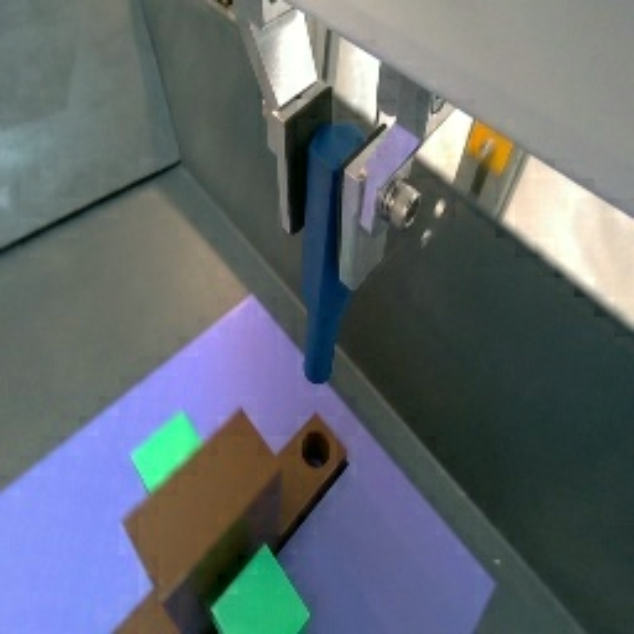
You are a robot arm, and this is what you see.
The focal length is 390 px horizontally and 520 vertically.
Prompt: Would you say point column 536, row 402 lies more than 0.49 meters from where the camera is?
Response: No.

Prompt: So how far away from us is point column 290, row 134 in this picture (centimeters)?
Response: About 12.9 centimeters.

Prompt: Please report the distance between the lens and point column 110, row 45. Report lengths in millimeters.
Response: About 450 millimeters.

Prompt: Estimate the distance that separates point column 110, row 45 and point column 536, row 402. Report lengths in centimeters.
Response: About 51.7 centimeters.

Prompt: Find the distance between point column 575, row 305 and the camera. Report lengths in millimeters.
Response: About 233 millimeters.

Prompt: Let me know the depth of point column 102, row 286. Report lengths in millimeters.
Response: About 383 millimeters.

